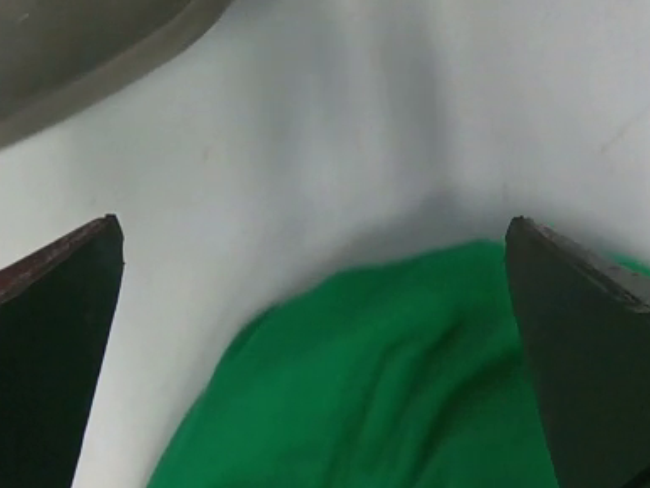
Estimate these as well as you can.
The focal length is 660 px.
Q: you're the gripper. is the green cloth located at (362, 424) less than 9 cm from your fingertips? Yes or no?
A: no
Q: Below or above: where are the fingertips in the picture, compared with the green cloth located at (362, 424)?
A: above
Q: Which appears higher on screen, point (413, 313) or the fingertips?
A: the fingertips
